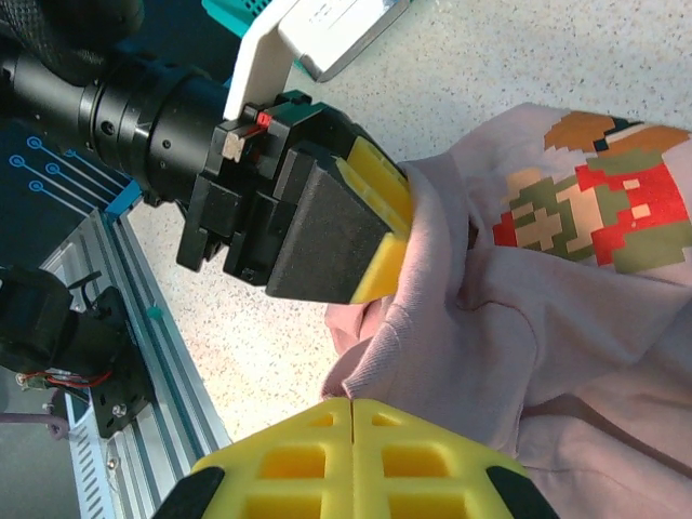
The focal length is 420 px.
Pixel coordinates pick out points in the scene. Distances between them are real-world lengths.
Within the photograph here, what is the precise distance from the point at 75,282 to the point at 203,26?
430mm

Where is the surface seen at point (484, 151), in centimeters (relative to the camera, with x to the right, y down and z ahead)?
(10.9, -8.9, 33.5)

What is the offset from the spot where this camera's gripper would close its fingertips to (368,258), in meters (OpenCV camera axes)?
(0.006, -0.036, 0.067)

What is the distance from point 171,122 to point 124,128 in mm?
19

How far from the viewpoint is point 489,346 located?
0.659 ft

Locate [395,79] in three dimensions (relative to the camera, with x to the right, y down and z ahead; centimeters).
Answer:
(5.4, -21.0, 47.9)

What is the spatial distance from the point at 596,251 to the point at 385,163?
0.12 meters

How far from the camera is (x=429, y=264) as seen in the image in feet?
0.50

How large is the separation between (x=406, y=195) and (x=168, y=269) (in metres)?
0.40

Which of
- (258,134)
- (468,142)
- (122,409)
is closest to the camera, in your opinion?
(258,134)

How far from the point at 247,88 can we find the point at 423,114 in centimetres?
31.1

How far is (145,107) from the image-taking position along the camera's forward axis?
168 millimetres

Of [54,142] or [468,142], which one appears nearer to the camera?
[54,142]

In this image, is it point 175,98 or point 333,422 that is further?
point 175,98

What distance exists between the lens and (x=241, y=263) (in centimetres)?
17.2

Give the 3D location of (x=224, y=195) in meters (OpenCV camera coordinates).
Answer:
(-0.044, -0.025, 0.151)

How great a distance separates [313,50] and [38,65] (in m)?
0.11

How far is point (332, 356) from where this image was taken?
35.1 cm

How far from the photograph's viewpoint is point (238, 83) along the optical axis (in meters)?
0.16

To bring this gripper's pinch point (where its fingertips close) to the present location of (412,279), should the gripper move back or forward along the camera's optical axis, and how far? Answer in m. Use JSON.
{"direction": "forward", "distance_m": 0.052}

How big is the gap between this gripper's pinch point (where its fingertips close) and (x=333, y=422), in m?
0.01

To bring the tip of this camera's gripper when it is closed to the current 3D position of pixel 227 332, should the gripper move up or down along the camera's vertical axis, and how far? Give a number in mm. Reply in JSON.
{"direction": "down", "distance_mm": 34}

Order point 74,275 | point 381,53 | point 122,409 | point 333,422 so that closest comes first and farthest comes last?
1. point 333,422
2. point 122,409
3. point 381,53
4. point 74,275

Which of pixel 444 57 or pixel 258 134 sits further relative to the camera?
pixel 444 57

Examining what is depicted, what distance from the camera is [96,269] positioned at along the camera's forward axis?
0.60 m

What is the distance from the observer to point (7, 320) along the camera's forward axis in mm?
366

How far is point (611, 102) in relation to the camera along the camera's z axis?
33.7cm
